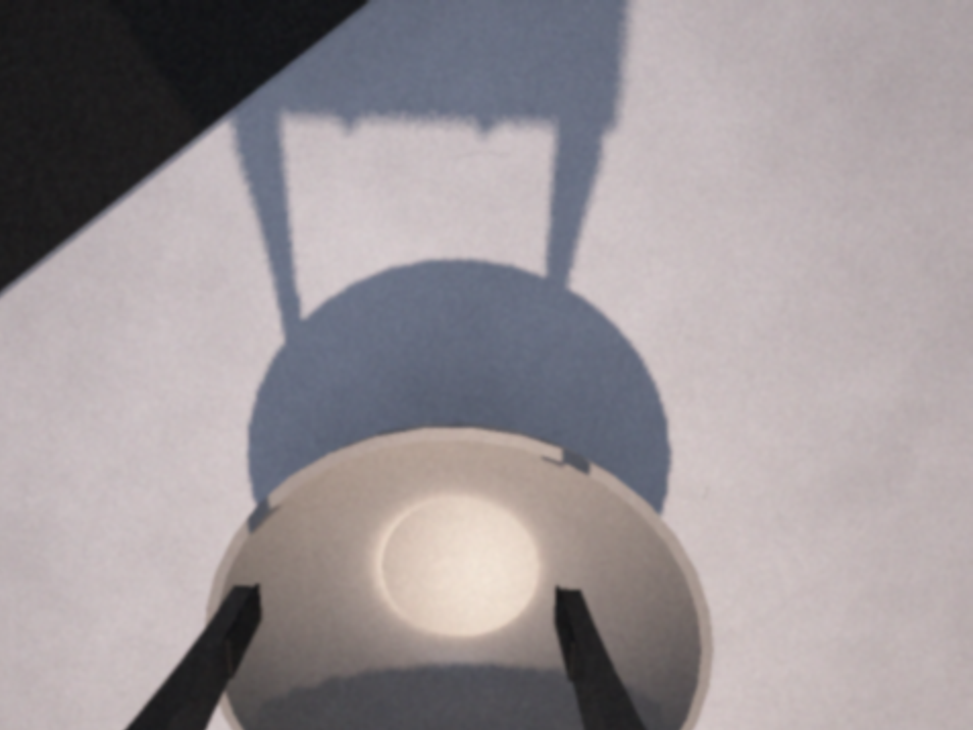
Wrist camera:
- sideways and vertical correction to aim the gripper at the bowl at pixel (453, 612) (mm)? Positive means right and down.
= +11, +43
- sideways and vertical correction to aim the gripper at point (125, 720) (mm)? Use signs: + is right and down.
= -115, +98
- sideways and vertical correction to aim the gripper at point (782, 294) (mm)? Count right and down as positive.
= +106, -65
